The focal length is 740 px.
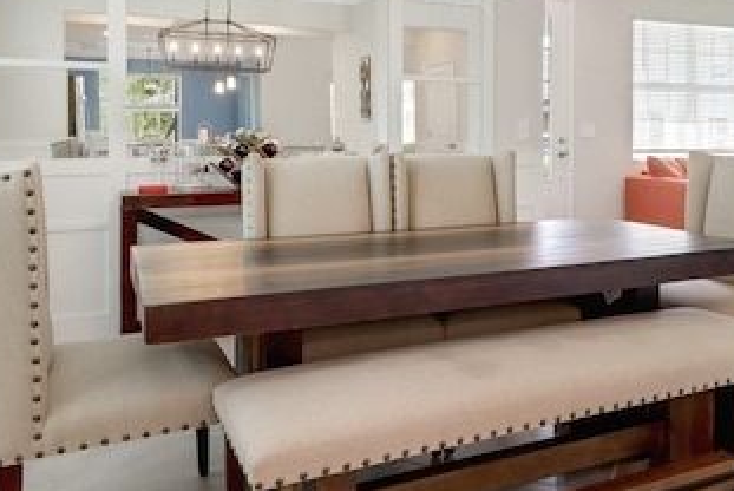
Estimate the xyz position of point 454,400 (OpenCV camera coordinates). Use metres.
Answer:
(0.20, 0.34, 1.68)

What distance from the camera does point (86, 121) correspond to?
4.11 meters

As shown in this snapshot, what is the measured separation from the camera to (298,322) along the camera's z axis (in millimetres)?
1720

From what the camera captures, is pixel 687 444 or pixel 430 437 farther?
pixel 687 444

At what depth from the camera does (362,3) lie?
469 cm

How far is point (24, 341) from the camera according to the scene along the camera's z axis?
1.78 metres

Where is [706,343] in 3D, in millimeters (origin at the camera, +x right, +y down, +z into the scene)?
(943, 270, 1984)

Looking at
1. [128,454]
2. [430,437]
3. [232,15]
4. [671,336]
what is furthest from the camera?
[232,15]

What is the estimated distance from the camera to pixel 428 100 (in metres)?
4.67

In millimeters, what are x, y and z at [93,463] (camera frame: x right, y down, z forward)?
(-880, 702, 2667)

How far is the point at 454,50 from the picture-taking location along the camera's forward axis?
4652 millimetres

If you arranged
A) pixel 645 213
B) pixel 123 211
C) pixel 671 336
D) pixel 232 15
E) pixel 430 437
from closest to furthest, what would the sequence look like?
pixel 430 437, pixel 671 336, pixel 123 211, pixel 232 15, pixel 645 213

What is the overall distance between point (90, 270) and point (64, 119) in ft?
2.65

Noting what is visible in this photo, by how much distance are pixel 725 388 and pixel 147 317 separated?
1566 millimetres

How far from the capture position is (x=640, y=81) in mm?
7174

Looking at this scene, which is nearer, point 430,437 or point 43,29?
point 430,437

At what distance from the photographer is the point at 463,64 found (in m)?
4.68

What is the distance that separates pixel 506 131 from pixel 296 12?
1586 mm

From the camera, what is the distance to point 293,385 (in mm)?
1752

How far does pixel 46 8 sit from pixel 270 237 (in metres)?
2.19

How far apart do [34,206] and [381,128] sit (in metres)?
3.11

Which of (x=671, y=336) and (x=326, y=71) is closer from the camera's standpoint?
(x=671, y=336)

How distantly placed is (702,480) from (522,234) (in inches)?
37.6
